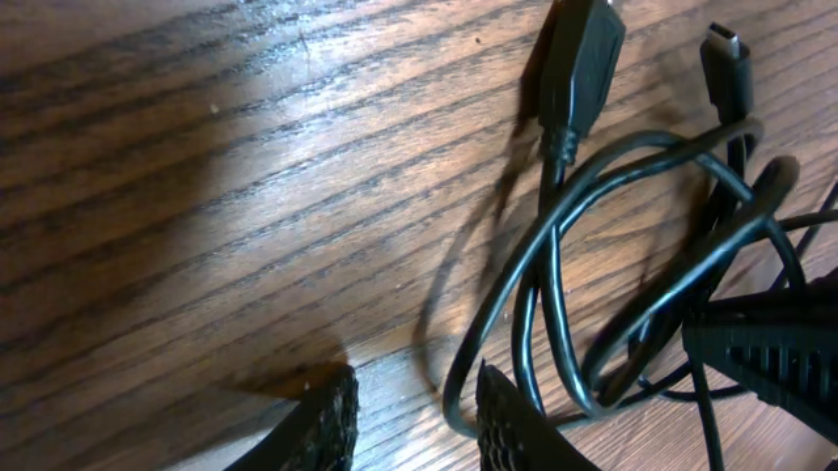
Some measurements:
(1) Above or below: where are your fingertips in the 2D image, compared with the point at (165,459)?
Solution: above
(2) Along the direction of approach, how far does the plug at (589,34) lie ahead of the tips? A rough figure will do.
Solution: 3 cm
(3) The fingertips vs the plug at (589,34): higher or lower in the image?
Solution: lower
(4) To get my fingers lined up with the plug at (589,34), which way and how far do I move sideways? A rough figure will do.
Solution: right by 4 cm
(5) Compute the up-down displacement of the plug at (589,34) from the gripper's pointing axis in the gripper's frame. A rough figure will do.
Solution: up by 7 cm
